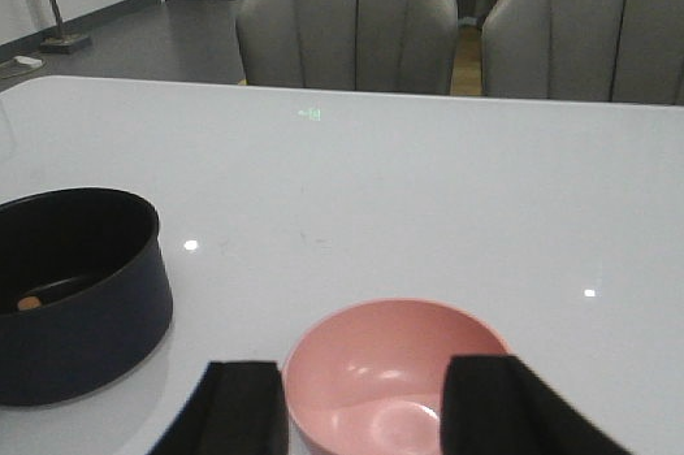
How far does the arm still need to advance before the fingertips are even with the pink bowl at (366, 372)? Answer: 26.1 cm.
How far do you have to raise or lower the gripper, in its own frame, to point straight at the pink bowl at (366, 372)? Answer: Down: 16.2 cm.
